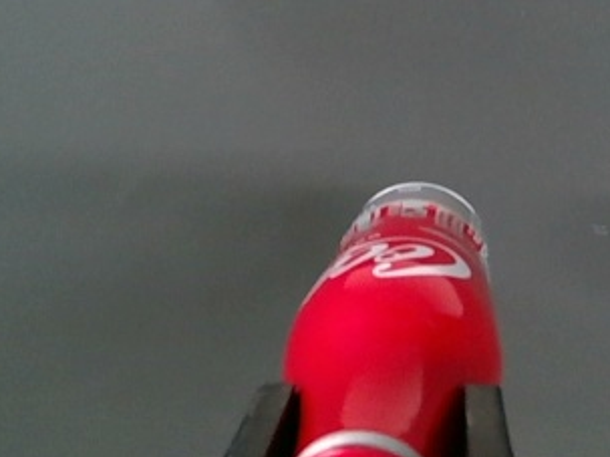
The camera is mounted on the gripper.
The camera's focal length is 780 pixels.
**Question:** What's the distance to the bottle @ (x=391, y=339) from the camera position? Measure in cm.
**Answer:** approx. 15.9 cm

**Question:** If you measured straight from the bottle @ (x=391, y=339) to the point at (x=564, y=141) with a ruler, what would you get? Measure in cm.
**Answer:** approx. 27.7 cm

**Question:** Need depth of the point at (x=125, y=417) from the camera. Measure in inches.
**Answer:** approx. 19.7 in

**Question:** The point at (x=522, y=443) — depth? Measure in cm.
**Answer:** approx. 45.7 cm

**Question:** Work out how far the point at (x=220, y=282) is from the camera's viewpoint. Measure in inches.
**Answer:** approx. 18.2 in

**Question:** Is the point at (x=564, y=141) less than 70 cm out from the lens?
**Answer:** yes

